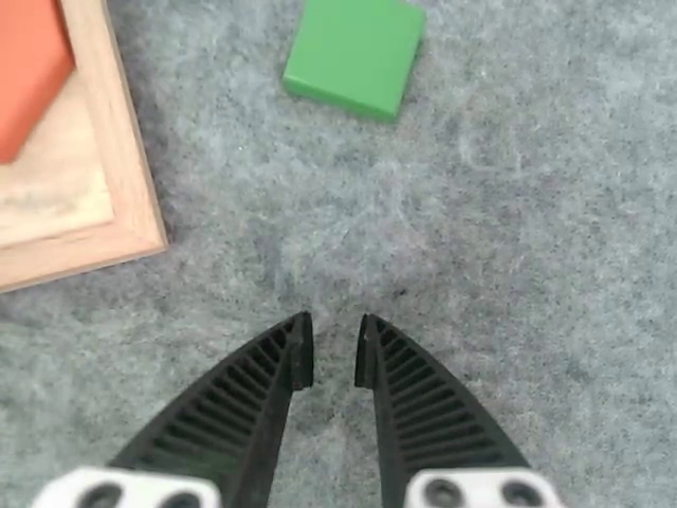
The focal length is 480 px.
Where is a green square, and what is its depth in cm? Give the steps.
Pixel: (353, 52)
Opposite edges: (298, 33), (410, 67)
Apparent span = √((410 − 298)² + (67 − 33)²) = 117 px
Actual span ≈ 3.5 cm
Distance from the camera = focal length × actual span ÷ apparent span = 480 × 3.5 ÷ 117 = 14.4 cm
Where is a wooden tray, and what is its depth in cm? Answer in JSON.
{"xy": [78, 203], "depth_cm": 13.4}
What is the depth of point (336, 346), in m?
0.145
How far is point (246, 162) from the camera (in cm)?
14.6
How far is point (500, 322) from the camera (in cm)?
15.4
